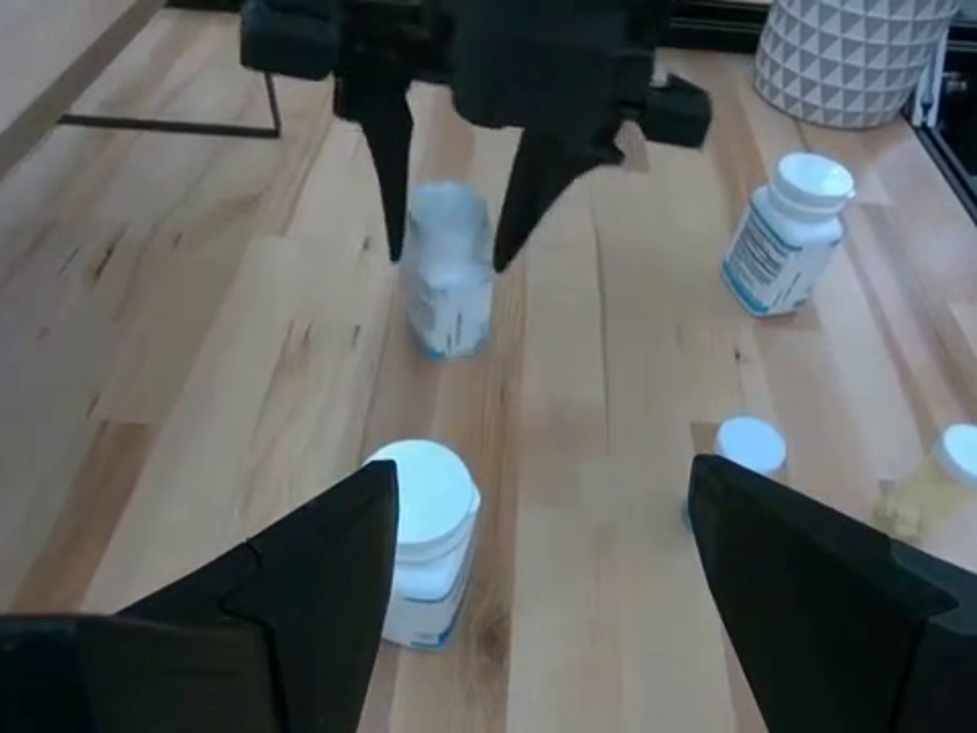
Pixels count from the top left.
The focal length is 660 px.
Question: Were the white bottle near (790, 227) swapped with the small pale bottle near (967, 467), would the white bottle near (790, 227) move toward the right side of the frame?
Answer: yes

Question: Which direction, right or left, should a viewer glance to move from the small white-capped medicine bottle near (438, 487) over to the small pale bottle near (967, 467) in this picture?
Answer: right

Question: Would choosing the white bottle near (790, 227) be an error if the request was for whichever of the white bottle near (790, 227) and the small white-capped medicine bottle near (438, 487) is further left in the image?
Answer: yes

